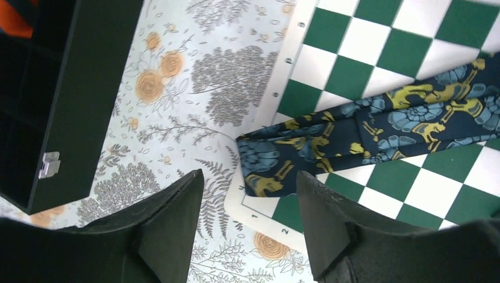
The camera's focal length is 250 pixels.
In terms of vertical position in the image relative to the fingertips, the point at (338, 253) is further down.
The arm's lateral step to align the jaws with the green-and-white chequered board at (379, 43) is 12.4 cm to the right.
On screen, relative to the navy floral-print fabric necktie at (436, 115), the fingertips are lower.
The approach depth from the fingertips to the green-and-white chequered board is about 14.5 cm.
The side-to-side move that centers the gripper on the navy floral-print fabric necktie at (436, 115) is 16.4 cm to the right.
